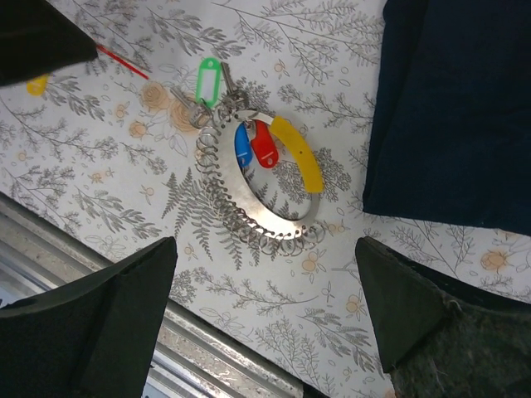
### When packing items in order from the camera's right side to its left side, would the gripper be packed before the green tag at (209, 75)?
Yes.

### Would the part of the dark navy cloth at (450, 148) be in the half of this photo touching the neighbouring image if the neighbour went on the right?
Yes.

